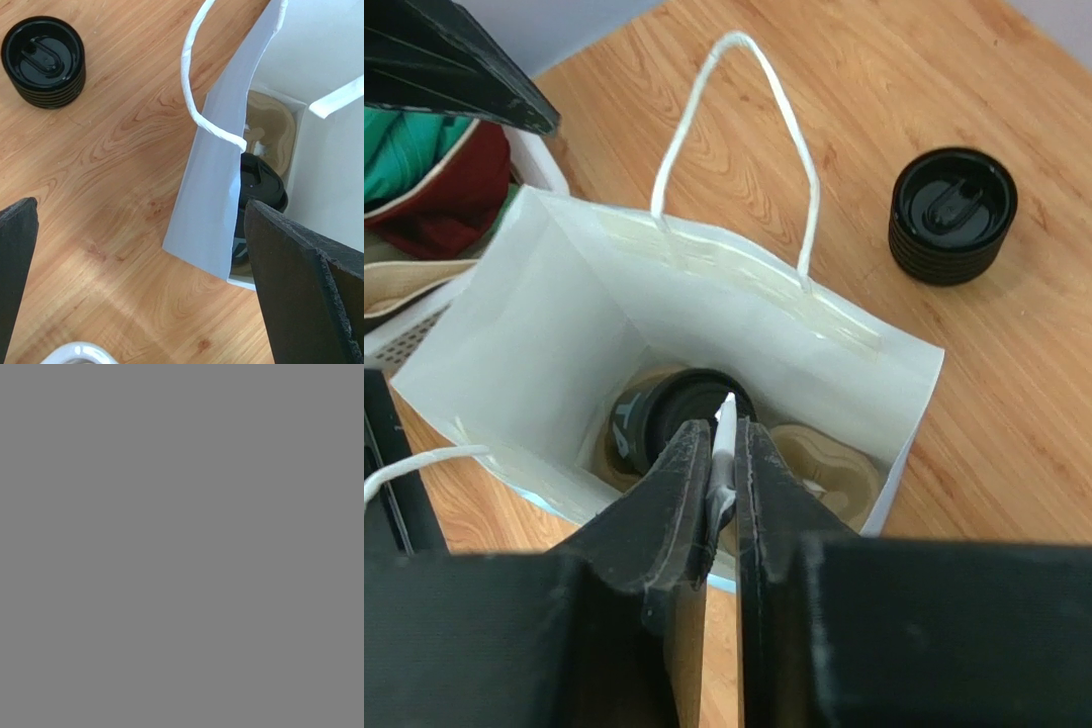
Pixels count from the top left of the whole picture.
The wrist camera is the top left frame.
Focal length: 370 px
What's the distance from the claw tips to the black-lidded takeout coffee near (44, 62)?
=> 0.320 m
